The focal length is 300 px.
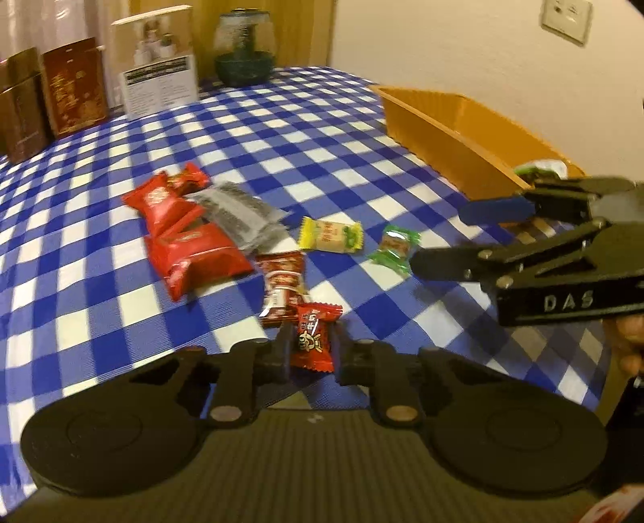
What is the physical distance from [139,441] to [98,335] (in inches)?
5.97

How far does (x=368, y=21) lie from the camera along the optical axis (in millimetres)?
551

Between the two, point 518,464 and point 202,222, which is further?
point 202,222

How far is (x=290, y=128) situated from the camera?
38.2 cm

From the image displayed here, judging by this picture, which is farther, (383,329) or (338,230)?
(338,230)

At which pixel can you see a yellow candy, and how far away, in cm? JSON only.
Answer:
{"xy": [330, 234], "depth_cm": 21.9}

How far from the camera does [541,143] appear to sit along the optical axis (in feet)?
1.037

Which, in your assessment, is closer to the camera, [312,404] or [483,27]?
[312,404]

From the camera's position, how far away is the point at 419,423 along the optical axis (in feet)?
0.183

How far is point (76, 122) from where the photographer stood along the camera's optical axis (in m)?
0.368

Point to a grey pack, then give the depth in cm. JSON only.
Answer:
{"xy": [237, 215], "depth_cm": 21.7}

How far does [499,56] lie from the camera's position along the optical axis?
0.364m

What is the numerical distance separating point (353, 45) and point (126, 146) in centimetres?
59.5

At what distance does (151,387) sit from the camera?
0.065 meters

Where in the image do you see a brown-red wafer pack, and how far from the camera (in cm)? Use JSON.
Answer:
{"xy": [281, 284], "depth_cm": 18.7}

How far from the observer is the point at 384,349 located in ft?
0.315

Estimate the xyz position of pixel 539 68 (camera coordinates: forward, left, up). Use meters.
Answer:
(0.315, -0.373, 0.306)

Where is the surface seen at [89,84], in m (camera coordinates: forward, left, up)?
(0.342, 0.382, 0.290)

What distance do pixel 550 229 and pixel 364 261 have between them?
0.251 meters

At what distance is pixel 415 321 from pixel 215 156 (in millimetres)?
273

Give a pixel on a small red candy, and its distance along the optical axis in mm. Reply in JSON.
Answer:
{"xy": [314, 336], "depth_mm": 149}

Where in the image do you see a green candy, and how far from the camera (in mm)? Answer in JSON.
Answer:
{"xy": [395, 250], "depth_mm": 210}
